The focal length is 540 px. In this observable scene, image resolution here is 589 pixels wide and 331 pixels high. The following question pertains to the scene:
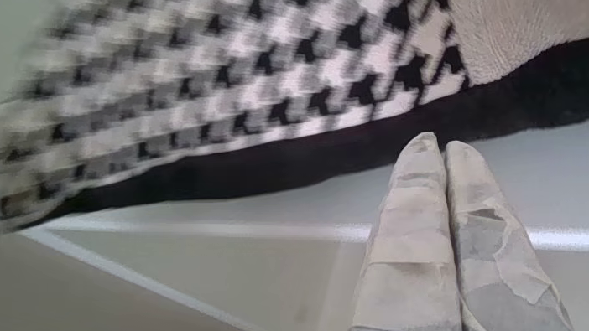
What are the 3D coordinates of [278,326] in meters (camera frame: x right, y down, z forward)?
(-0.019, 0.198, 0.673)

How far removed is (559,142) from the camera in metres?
0.220

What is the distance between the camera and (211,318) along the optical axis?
23.76 inches

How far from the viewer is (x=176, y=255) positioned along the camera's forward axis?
1.835 feet

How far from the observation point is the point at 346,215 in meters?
0.283

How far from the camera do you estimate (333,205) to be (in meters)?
0.285

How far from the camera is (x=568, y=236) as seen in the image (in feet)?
0.691

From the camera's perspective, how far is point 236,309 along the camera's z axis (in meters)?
0.622

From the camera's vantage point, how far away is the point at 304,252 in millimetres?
704

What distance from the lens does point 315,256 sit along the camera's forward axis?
28.43 inches
